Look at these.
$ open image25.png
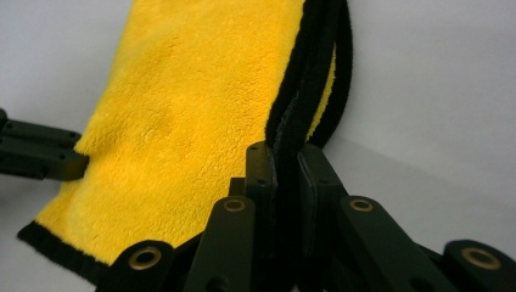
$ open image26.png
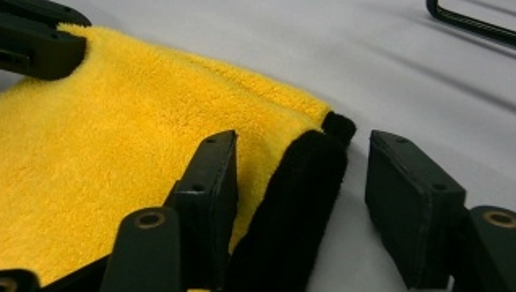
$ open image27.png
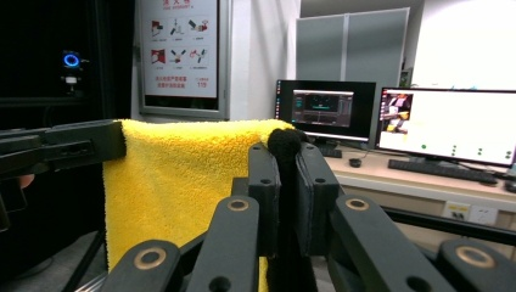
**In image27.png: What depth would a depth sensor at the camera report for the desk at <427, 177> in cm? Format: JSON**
{"value_cm": 122.3}

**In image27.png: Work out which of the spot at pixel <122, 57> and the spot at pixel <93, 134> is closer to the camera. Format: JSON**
{"value": "spot at pixel <93, 134>"}

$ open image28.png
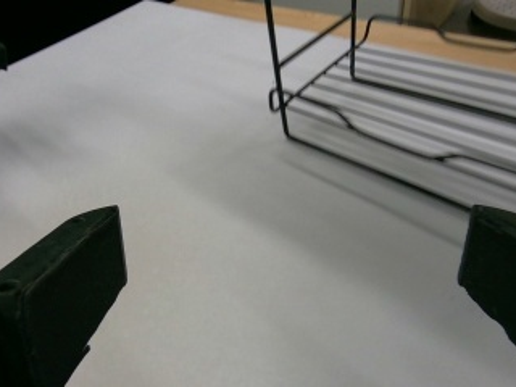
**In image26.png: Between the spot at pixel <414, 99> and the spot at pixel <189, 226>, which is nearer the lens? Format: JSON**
{"value": "spot at pixel <189, 226>"}

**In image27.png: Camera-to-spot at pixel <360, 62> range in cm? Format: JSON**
{"value_cm": 172.4}

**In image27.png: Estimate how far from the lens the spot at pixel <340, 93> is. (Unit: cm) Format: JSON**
{"value_cm": 161.4}

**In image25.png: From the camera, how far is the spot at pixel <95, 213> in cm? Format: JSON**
{"value_cm": 12.3}

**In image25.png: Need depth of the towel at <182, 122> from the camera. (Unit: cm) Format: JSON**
{"value_cm": 13.8}

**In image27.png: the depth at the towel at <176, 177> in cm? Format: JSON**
{"value_cm": 15.5}

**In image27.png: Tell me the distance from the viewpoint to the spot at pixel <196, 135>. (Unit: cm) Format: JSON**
{"value_cm": 14.2}

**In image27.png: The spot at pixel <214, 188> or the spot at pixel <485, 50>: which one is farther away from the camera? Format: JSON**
{"value": "spot at pixel <485, 50>"}

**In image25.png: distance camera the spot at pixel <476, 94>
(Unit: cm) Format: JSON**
{"value_cm": 11.3}

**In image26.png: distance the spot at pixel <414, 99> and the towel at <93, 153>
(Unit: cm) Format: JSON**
{"value_cm": 11.7}

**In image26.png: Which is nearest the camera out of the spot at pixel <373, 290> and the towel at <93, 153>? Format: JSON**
{"value": "spot at pixel <373, 290>"}

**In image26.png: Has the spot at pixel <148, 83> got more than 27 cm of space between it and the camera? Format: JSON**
{"value": false}

